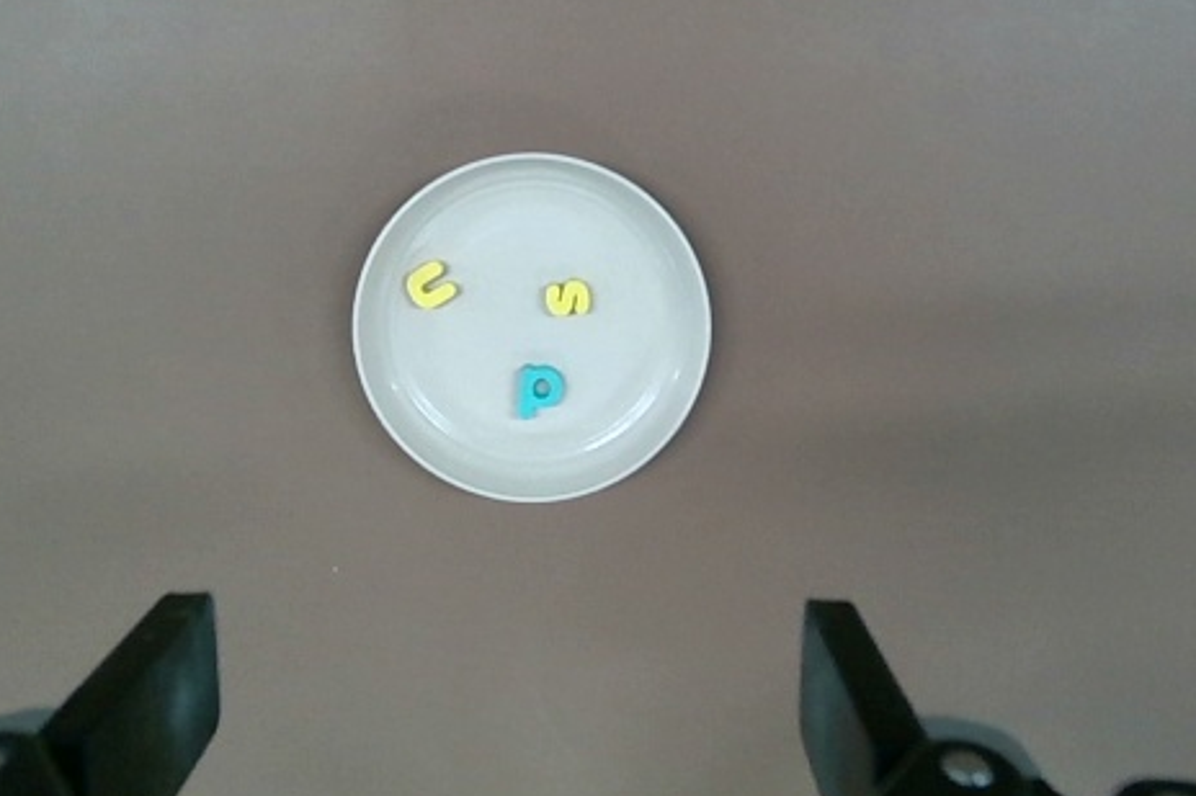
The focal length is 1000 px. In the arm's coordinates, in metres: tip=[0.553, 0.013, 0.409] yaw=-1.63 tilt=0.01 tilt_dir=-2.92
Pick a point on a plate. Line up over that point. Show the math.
Plate: at (534, 294)
Where the gripper would land: (555, 273)
Offset right in the image: about -0.012 m
Offset up in the image: about -0.013 m
Image right, in the arm's axes = (cos(yaw), sin(yaw)) = (cos(-1.63), sin(-1.63)) = (-0.059, -0.998)
Image up, in the arm's axes = (-sin(yaw), cos(yaw)) = (0.998, -0.059)
Move = offset right * image right + offset up * image up = -0.012 * (-0.059, -0.998) + (-0.013) * (0.998, -0.059) = (-0.012, 0.013) m
New position = tip + move = (0.553, 0.013) + (-0.012, 0.013) = (0.541, 0.026) m
Length of the move = sqrt((-0.012)^2 + 0.013^2) = 0.018 m
Lined up already (within 0.02 m)? 0.018 < 0.02, so yes
